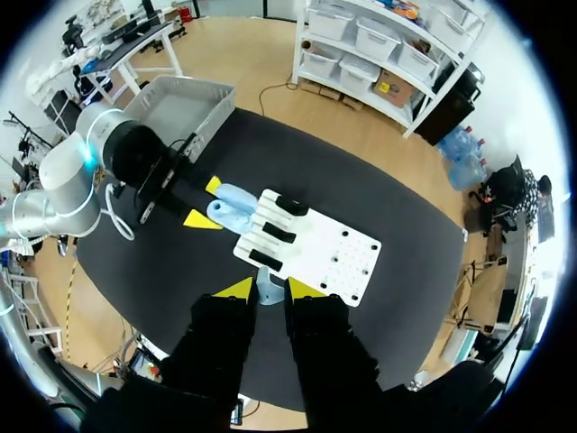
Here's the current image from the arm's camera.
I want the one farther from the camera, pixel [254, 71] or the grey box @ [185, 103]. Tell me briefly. Pixel [254, 71], I'd say.
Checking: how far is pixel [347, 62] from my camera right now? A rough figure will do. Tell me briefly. Looks like 43 inches.
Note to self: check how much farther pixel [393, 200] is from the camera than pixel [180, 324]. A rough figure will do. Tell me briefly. It's 3 inches deeper.
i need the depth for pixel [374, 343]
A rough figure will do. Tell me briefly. Approximately 13 inches.
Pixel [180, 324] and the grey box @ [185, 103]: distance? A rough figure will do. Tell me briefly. Straight line: 25 inches.
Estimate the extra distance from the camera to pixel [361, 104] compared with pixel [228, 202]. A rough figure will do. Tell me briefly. by 47 inches
